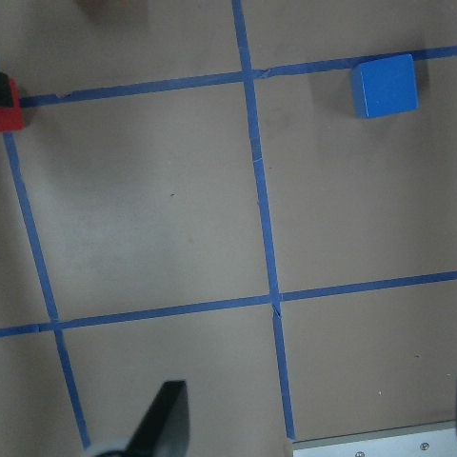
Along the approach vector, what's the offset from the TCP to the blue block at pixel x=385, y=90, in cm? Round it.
Roughly 26 centimeters.
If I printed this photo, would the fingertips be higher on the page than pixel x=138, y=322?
No.
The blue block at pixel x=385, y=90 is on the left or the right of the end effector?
For the blue block at pixel x=385, y=90, it's right.
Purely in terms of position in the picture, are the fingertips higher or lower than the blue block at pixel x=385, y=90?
The fingertips are lower in the picture.
